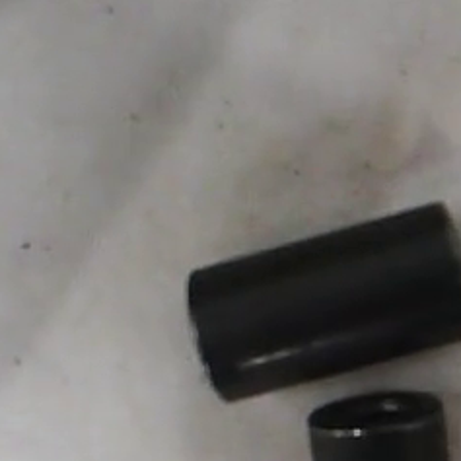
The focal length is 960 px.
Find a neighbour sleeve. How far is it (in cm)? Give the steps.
Location: (335, 298)
Edges: (312, 238), (349, 370)
Span in the image = sqrt((349 - 312)^2 + (370 - 238)^2) = 137 px
Actual span ≈ 1.8 cm
Depth = focal length * actual span / span in the image = 960 * 1.8 / 137 = 12.6 cm
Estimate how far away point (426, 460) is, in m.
0.124
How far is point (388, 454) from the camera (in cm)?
12.2
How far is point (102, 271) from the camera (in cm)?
13.7
